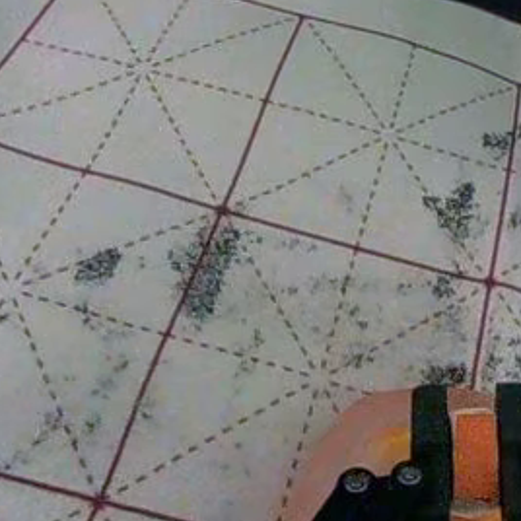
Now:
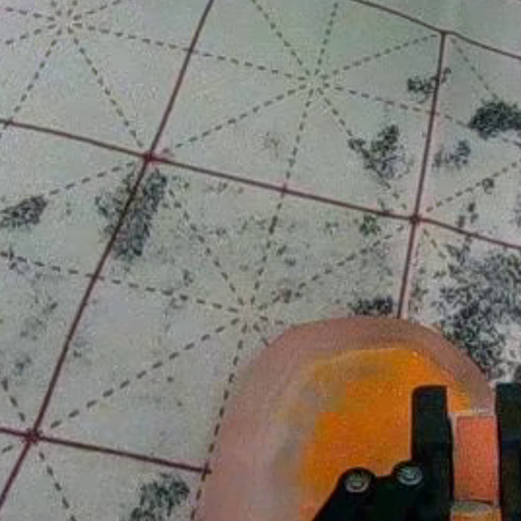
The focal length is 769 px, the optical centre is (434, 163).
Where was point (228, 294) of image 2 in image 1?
[299, 357]
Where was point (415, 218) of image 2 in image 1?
[489, 281]
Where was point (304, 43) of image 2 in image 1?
[379, 95]
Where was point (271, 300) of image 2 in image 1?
[342, 364]
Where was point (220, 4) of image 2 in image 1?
[296, 53]
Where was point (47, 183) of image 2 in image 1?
[122, 235]
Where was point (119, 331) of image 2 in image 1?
[189, 392]
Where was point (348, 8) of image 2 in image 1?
[424, 59]
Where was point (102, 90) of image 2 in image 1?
[178, 139]
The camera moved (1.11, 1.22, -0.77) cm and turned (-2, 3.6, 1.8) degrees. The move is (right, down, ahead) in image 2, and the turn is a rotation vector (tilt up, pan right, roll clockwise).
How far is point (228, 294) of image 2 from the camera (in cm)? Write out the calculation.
Match in image 1: (299, 357)
Lens distortion: small
Corrected for the turn = (299, 357) rotated by (2, -3.6, -1.8) degrees = (256, 336)
Shift in y = 336 − 294 = 42 px
Pixels from centre = 336 − 163 = 173 px
Depth = (focal length × move down − pixels from centre × move ahead) / shift = (769 × 1.22 − 173 × (-0.77)) / 42 = (938.18 − (-133.21)) / 42 = 1071.39 / 42 = 25.5 cm
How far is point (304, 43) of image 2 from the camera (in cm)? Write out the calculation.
Match in image 1: (379, 95)
Lens distortion: small
Corrected for the turn = (379, 95) rotated by (2, -3.6, -1.8) degrees = (327, 70)
Shift in y = 70 − 43 = 27 px
Pixels from centre = 70 − 163 = -93 px
Depth = (focal length × move down − pixels from centre × move ahead) / shift = (769 × 1.22 − (-93) × (-0.77)) / 27 = (938.18 − 71.61) / 27 = 866.57 / 27 = 32.1 cm
